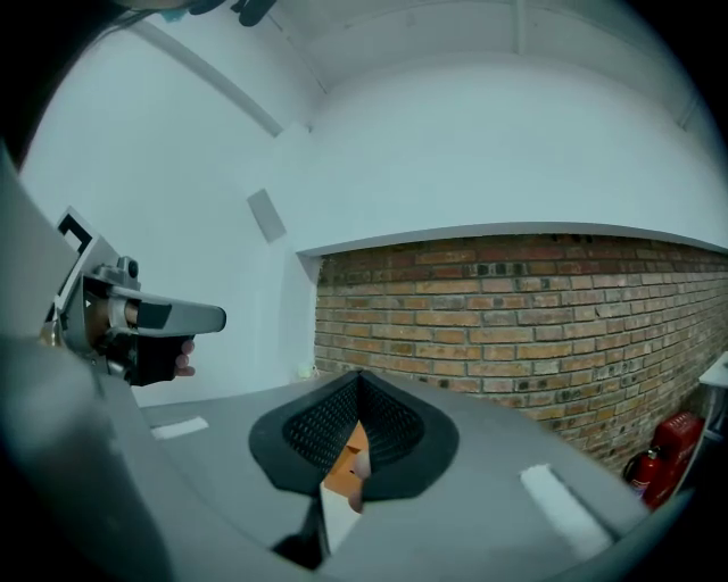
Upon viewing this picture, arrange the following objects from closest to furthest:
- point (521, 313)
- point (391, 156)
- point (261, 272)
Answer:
1. point (521, 313)
2. point (391, 156)
3. point (261, 272)

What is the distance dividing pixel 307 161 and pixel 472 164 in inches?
32.46

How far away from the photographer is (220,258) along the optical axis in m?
0.568

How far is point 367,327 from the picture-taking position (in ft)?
2.289

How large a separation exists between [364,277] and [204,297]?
25.73 inches

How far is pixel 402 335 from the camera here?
2.075ft

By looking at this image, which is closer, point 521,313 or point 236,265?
point 521,313

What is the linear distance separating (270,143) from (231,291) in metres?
0.857

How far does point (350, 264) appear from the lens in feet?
2.572

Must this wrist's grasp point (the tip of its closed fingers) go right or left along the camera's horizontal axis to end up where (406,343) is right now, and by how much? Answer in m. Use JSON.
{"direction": "right", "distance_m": 0.175}

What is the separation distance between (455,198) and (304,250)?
625mm

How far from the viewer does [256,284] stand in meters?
0.709

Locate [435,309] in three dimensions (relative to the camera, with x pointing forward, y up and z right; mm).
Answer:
(597, -82, 267)

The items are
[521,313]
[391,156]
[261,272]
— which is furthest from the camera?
[261,272]

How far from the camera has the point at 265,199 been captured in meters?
0.626

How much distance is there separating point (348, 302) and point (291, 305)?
0.251 meters

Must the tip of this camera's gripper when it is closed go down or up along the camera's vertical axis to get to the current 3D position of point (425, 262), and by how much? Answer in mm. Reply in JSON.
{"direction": "up", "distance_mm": 152}

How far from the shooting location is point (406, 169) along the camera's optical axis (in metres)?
0.569

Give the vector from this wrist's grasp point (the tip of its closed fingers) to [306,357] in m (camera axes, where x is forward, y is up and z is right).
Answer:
(0.647, -0.279, -0.257)

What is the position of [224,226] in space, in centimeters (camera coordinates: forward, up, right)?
(58.2, 25.5, -57.8)

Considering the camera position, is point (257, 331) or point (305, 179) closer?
point (257, 331)

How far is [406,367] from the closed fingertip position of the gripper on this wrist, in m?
0.583

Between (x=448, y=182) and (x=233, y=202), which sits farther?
(x=233, y=202)

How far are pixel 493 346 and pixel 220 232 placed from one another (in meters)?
1.123

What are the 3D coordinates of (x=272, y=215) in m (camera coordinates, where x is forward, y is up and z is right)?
(0.669, 0.317, -0.395)

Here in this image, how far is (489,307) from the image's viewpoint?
0.515 m

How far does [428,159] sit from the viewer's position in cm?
53.7
